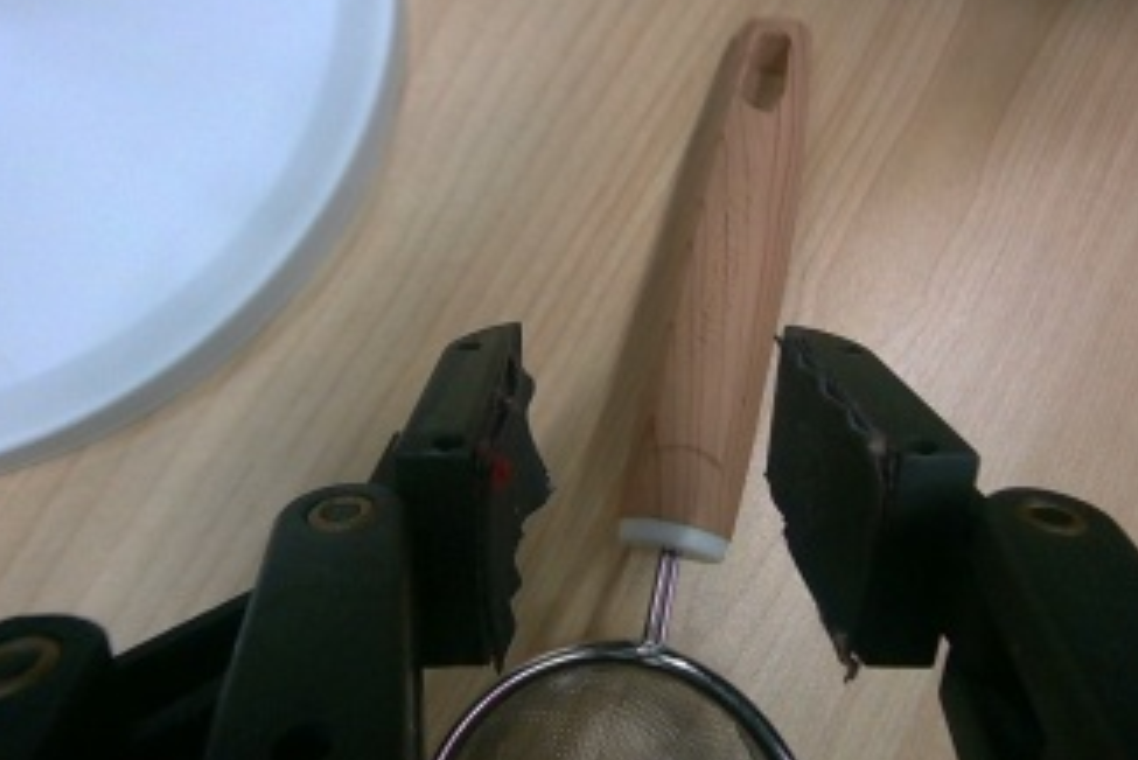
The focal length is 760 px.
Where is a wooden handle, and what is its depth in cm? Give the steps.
Pixel: (733, 211)
Edge pixels: (680, 280), (777, 296)
Apparent size = √((777 - 680)² + (296 - 280)²) = 98 px
Actual size ≈ 1.9 cm
Depth = focal length · actual size / apparent size = 760 · 1.9 / 98 = 14.7 cm
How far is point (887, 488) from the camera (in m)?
0.073
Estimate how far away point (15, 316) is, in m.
0.147
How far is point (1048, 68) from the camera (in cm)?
18.3
